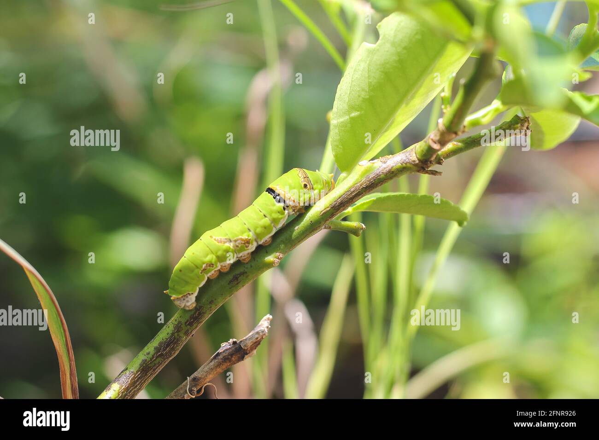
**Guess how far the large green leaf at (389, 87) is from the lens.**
Approximately 5.3 in

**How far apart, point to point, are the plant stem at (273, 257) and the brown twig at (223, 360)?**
Approximately 0.9 in

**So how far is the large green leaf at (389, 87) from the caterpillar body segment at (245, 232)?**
Approximately 2.2 in

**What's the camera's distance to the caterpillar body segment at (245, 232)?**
Approximately 6.6 in

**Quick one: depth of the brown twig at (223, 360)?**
Approximately 5.4 in

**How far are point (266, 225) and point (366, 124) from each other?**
Approximately 1.6 in

